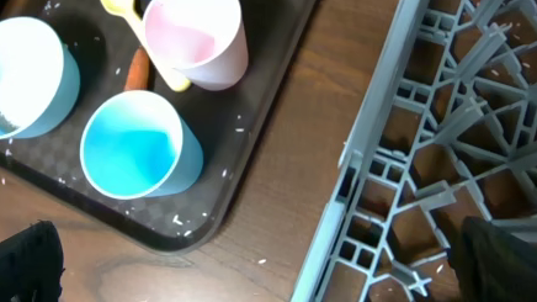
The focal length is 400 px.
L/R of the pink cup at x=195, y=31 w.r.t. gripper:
left
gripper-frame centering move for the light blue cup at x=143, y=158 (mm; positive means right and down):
(-92, 110)
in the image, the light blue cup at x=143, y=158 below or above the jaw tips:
above
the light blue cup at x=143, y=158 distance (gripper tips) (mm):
262
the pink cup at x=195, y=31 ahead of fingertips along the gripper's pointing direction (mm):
270
